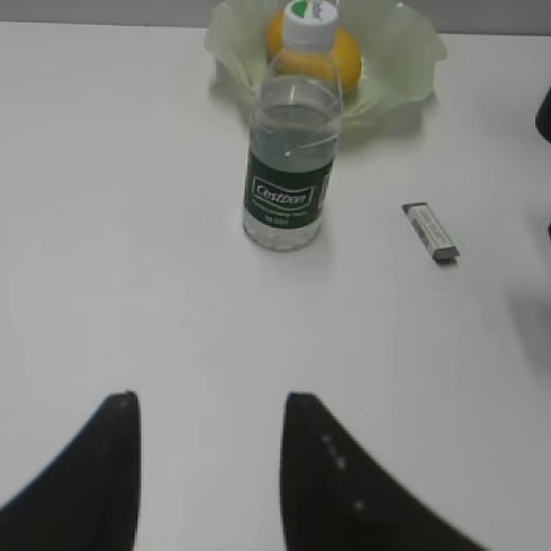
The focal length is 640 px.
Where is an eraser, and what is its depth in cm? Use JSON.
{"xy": [431, 232], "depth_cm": 48.0}
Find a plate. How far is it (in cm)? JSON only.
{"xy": [405, 55], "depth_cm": 60.4}
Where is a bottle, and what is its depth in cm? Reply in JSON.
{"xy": [293, 148], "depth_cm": 40.7}
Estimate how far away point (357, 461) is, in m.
0.092
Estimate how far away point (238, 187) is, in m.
0.521
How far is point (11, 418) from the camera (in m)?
0.380
